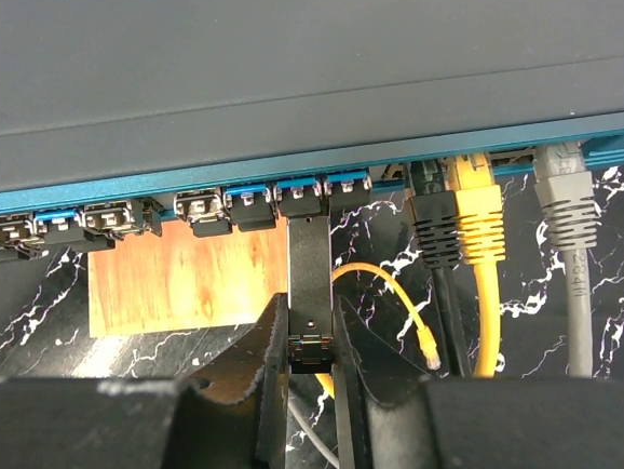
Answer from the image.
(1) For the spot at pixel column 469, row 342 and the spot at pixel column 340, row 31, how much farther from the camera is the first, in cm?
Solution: 30 centimeters
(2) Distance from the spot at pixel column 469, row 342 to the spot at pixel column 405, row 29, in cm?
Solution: 37 centimeters
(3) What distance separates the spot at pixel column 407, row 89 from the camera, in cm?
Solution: 12 centimeters
